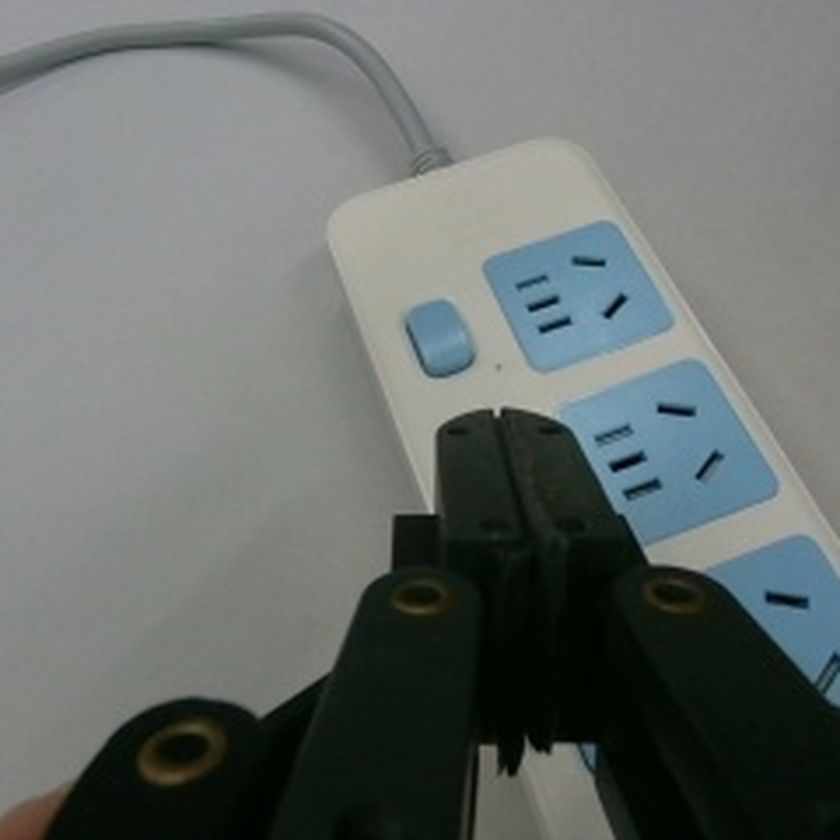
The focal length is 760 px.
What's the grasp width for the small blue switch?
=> Around 0.013 m
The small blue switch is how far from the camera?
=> Around 0.169 m
